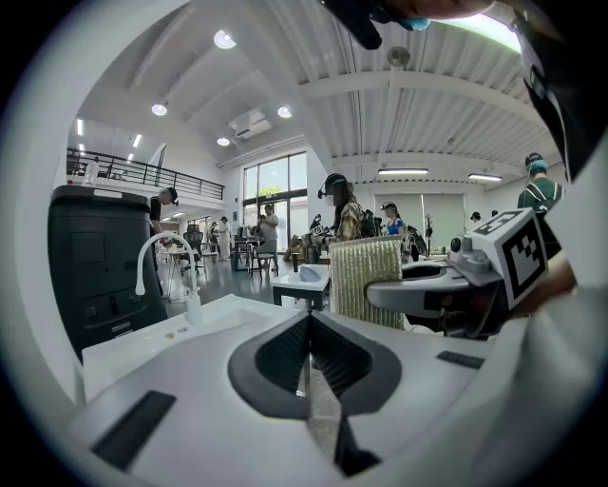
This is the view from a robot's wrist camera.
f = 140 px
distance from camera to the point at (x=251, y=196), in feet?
20
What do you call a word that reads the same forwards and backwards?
It is called a palindrome.
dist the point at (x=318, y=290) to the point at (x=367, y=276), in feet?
3
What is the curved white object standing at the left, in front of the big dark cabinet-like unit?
It looks like a white gooseneck faucet.
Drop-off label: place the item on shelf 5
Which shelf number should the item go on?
Shelf 5.
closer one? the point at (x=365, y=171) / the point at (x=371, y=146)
point at (x=371, y=146)
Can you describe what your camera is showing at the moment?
I see a bright, high-ceilinged white room with several people working in the background, a white faucet and a tall dark unit on the left, and a gripper by a ribbed pale cloth-like item on the right.
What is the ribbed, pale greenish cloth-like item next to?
It is next to a grey gripper that has a black-and-white marker block on it.
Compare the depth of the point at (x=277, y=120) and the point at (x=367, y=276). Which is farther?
point at (x=277, y=120)
